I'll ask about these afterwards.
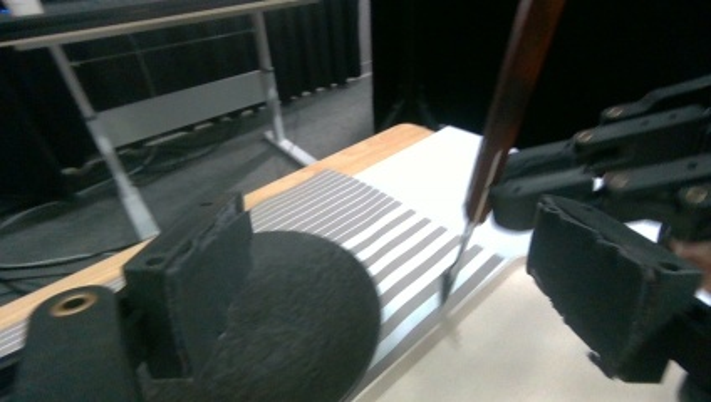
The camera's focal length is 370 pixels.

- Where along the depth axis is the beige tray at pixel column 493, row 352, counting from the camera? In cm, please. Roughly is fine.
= 29
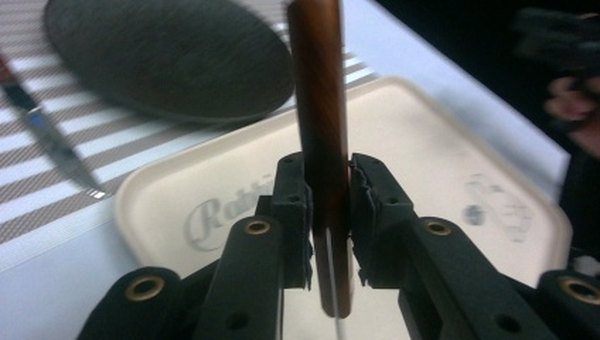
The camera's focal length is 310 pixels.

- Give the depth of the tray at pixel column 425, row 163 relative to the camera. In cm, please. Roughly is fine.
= 33
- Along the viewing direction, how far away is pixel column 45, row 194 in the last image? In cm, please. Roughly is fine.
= 17
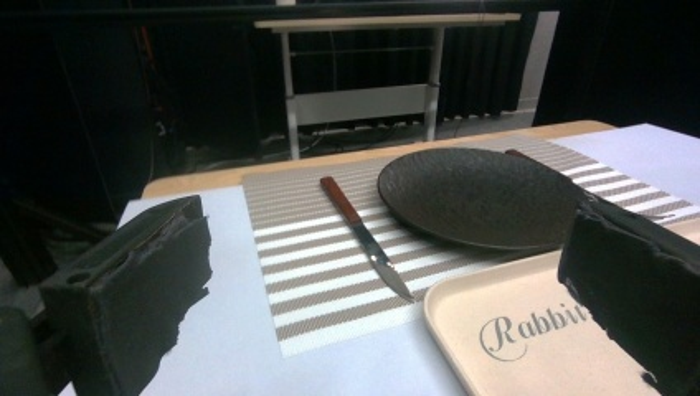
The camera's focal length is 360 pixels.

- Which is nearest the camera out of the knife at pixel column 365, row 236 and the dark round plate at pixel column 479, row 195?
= knife
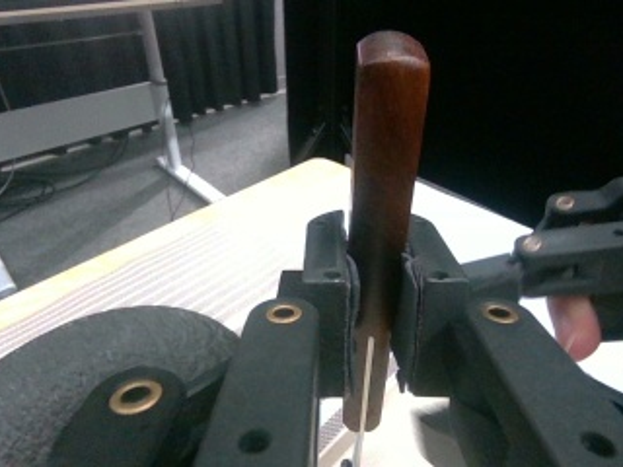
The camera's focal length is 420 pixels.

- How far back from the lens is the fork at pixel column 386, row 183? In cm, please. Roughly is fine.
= 8
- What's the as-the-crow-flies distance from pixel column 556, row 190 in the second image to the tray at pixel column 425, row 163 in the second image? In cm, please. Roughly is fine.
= 23
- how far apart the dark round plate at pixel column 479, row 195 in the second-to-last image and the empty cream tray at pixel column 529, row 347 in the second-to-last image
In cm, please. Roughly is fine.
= 19
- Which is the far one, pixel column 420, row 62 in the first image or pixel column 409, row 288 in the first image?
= pixel column 420, row 62 in the first image
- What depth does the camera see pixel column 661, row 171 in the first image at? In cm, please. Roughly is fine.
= 14
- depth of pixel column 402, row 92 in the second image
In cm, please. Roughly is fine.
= 41
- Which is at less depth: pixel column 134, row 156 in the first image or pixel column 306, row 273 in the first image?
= pixel column 306, row 273 in the first image
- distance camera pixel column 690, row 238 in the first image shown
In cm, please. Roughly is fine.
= 13
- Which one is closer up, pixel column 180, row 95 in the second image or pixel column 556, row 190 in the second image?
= pixel column 180, row 95 in the second image
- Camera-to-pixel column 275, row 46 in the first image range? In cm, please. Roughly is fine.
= 217
